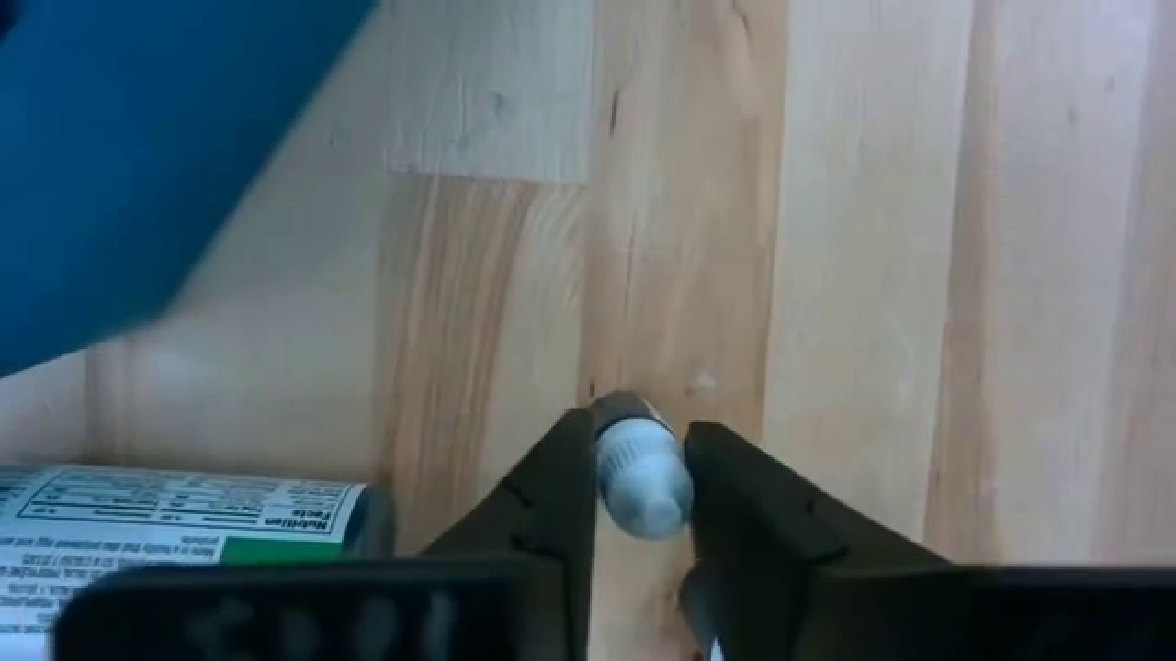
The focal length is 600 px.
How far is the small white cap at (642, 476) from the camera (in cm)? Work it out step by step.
Physical span ≈ 2.0 cm
Edge pixels: (624, 421), (662, 536)
Apparent span = sqrt((662 - 624)^2 + (536 - 421)^2) = 121 px
Depth = focal length * physical span / apparent span = 600 * 2.0 / 121 = 9.9 cm
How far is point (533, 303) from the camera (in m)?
0.13
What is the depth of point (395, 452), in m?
0.13
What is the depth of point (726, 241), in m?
0.13
